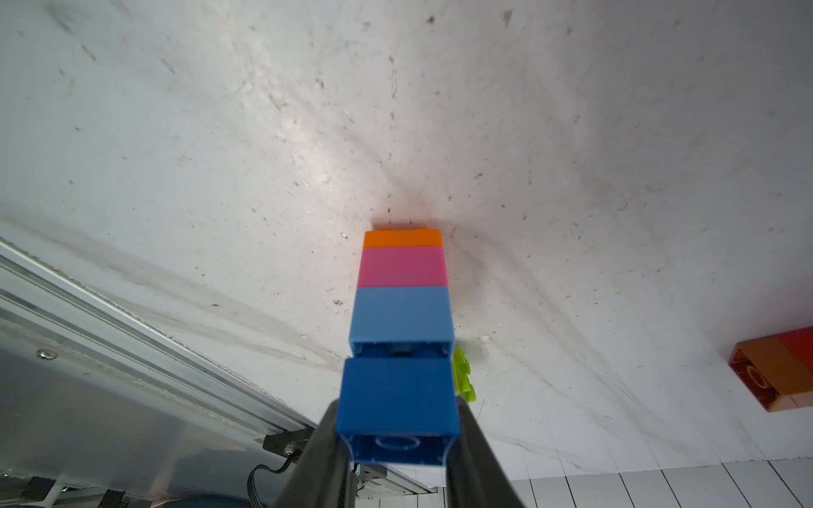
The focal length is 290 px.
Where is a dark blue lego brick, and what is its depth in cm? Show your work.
Position in the image: (396, 422)
Edges: (338, 410), (457, 412)
Apparent span = √((457 - 338)² + (412 - 410)²) = 119 px
Physical span ≈ 3.1 cm
Distance from the camera = focal length × physical span / apparent span = 290 × 3.1 / 119 = 7.6 cm
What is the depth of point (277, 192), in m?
0.109
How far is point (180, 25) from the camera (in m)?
0.075
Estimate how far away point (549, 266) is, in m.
0.138
